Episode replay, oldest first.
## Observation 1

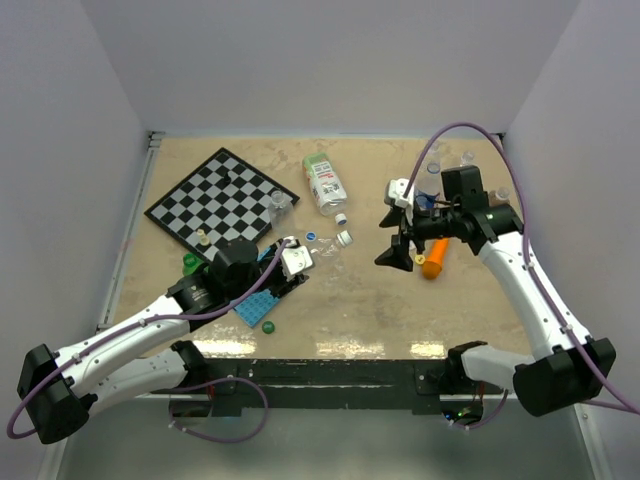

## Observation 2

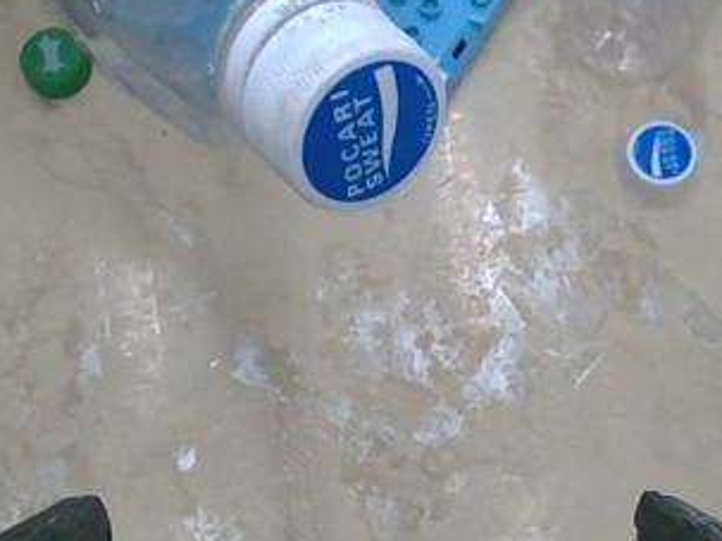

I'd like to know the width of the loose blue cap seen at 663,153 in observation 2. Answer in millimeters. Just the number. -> 29
